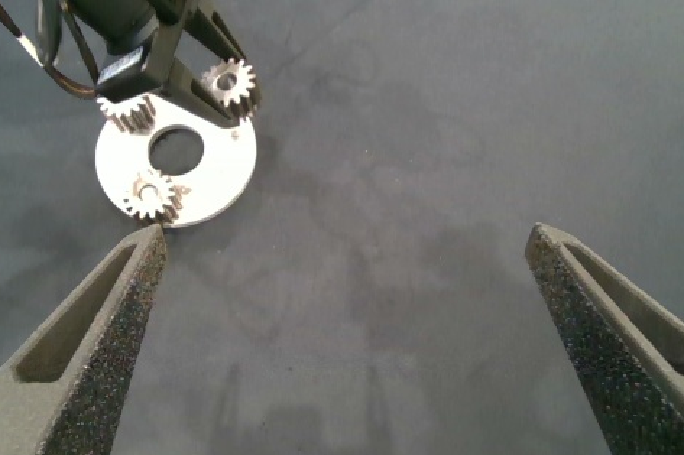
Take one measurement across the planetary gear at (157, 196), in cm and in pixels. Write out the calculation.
Real span ~ 4.7 cm
Opposite edges: (125, 196), (180, 196)
Span in the image = 180 - 125 = 55 px
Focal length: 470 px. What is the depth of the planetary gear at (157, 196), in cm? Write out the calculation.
Distance from the camera = focal length * real span / span in the image = 470 * 4.7 / 55 = 40.2 cm
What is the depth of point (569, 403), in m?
0.354
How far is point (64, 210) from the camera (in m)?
0.399
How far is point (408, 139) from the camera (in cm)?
41.5
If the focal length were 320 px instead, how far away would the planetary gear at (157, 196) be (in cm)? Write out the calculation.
Distance from the camera = focal length * real span / span in the image = 320 * 4.7 / 55 = 27.3 cm
